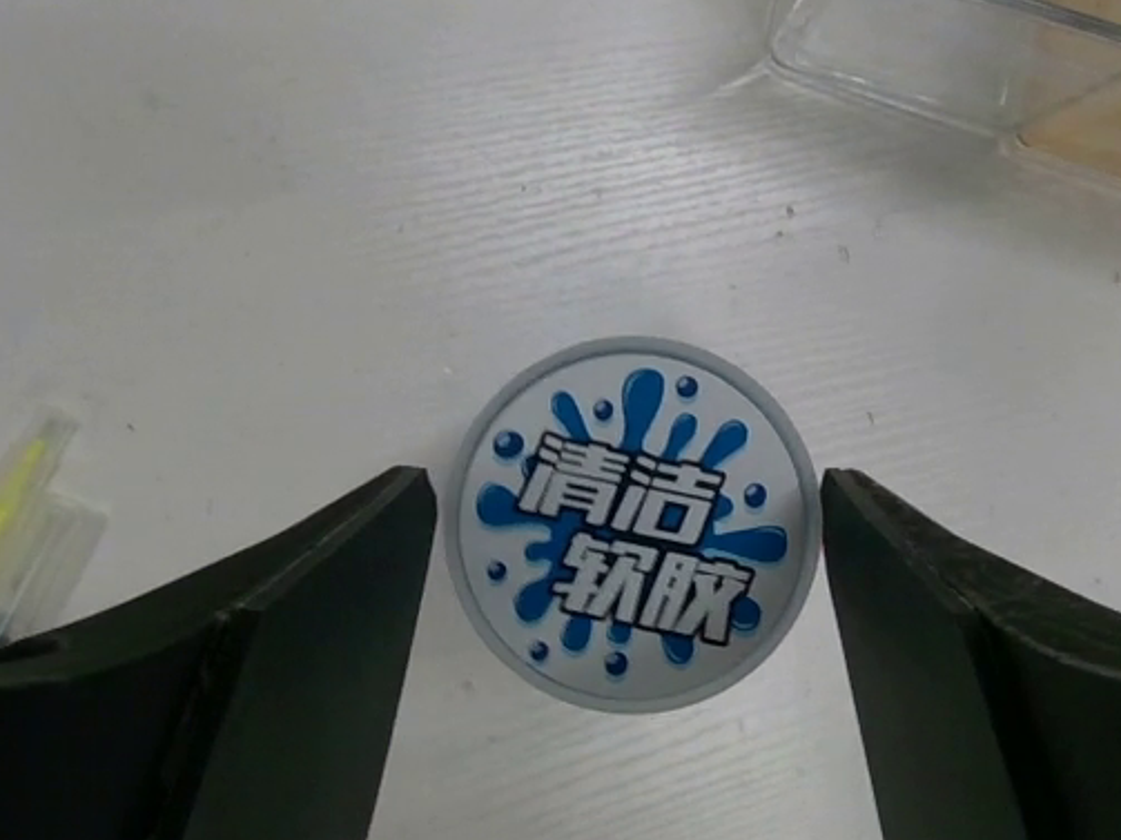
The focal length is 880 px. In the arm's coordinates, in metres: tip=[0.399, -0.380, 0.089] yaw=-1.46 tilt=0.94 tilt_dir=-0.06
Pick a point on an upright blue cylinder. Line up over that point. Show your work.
Upright blue cylinder: pixel (634, 524)
Going straight down, the gripper lands at: (622, 486)
Error right in the picture ~ 0.001 m
Error up in the picture ~ -0.006 m
Picture right, in the arm's axes = (cos(yaw), sin(yaw)) = (cos(-1.46), sin(-1.46)) = (0.111, -0.994)
Picture up, in the arm's axes = (-sin(yaw), cos(yaw)) = (0.994, 0.111)
Move = error right * picture right + error up * picture up = 0.001 * (0.111, -0.994) + (-0.006) * (0.994, 0.111) = (-0.006, -0.002) m
New position = tip + move = (0.399, -0.380) + (-0.006, -0.002) = (0.393, -0.382) m
Length of the move = sqrt((-0.006)**2 + (-0.002)**2) = 0.006 m
Lined up to begin with (within 0.02 m)? 0.006 < 0.02, so yes
